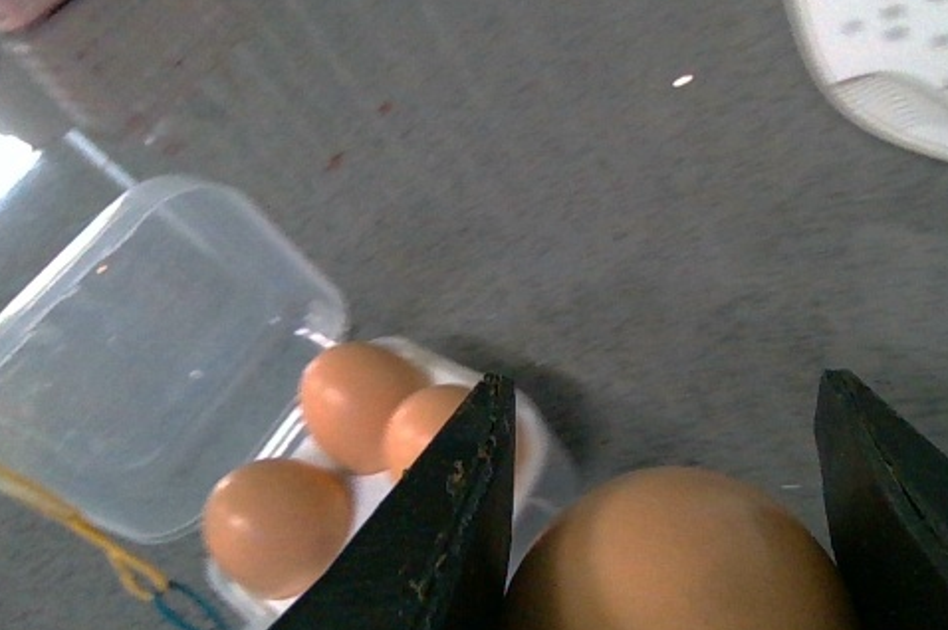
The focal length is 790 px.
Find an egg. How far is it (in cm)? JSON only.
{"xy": [675, 577], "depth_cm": 7.4}
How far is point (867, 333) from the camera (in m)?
0.257
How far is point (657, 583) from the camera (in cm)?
7.4
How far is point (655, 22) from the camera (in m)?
0.426
